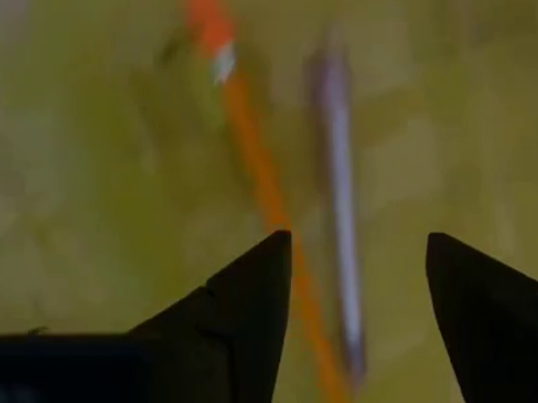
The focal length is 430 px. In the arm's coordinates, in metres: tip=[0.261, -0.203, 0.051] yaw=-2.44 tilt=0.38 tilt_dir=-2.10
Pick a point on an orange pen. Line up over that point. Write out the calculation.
Orange pen: pixel (246, 136)
Spot straight below the gripper: (297, 196)
Offset right in the image ≈ -0.018 m
Offset up in the image ≈ 0.023 m
Image right, in the arm's axes = (cos(yaw), sin(yaw)) = (cos(-2.44), sin(-2.44)) = (-0.764, -0.645)
Image up, in the arm's axes = (-sin(yaw), cos(yaw)) = (0.645, -0.764)
Move = offset right * image right + offset up * image up = -0.018 * (-0.764, -0.645) + 0.023 * (0.645, -0.764) = (0.029, -0.006) m
New position = tip + move = (0.261, -0.203) + (0.029, -0.006) = (0.290, -0.209) m
Distance to move = sqrt(0.029^2 + (-0.006)^2) = 0.030 m
Lined up already (within 0.02 m)? 0.030 >= 0.02, so no
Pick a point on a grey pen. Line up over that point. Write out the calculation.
Grey pen: pixel (336, 202)
Spot straight below the gripper: (297, 196)
Offset right in the image ≈ 0.015 m
Offset up in the image ≈ -0.004 m
Image right, in the arm's axes = (cos(yaw), sin(yaw)) = (cos(-2.44), sin(-2.44)) = (-0.764, -0.645)
Image up, in the arm's axes = (-sin(yaw), cos(yaw)) = (0.645, -0.764)
Move = offset right * image right + offset up * image up = 0.015 * (-0.764, -0.645) + (-0.004) * (0.645, -0.764) = (-0.014, -0.007) m
New position = tip + move = (0.261, -0.203) + (-0.014, -0.007) = (0.247, -0.210) m
Distance to move = sqrt((-0.014)^2 + (-0.007)^2) = 0.016 m
Lined up already (within 0.02 m)? 0.016 < 0.02, so yes
